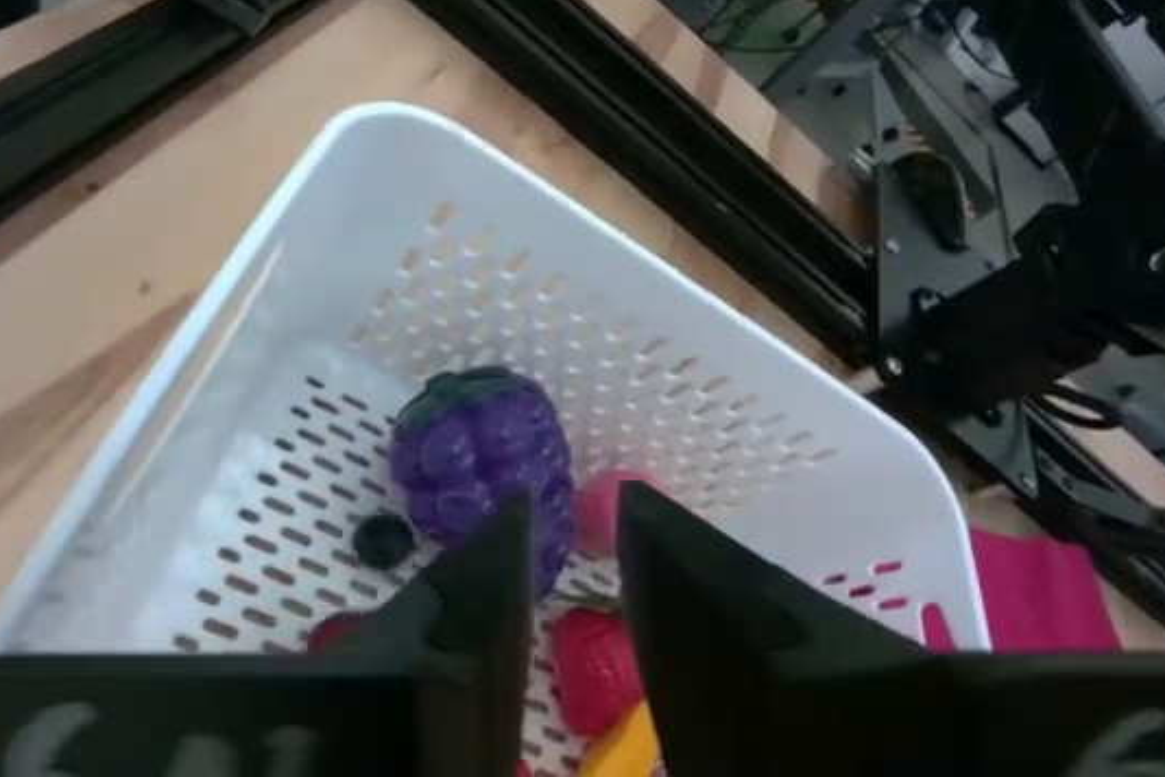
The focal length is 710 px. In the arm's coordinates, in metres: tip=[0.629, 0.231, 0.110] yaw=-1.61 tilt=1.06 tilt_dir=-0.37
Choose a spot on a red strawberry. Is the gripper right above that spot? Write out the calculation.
Red strawberry: at (598, 690)
Spot straight below the gripper: (359, 655)
Offset right in the picture ≈ 0.060 m
Offset up in the picture ≈ -0.005 m
Picture right, in the arm's axes = (cos(yaw), sin(yaw)) = (cos(-1.61), sin(-1.61)) = (-0.039, -0.999)
Picture up, in the arm's axes = (-sin(yaw), cos(yaw)) = (0.999, -0.039)
Move = offset right * picture right + offset up * picture up = 0.060 * (-0.039, -0.999) + (-0.005) * (0.999, -0.039) = (-0.007, -0.060) m
Goal = tip + move = (0.629, 0.231) + (-0.007, -0.060) = (0.622, 0.171) m
Distance to move = sqrt((-0.007)^2 + (-0.060)^2) = 0.060 m
Lined up (within 0.02 m)? 0.060 >= 0.02, so no
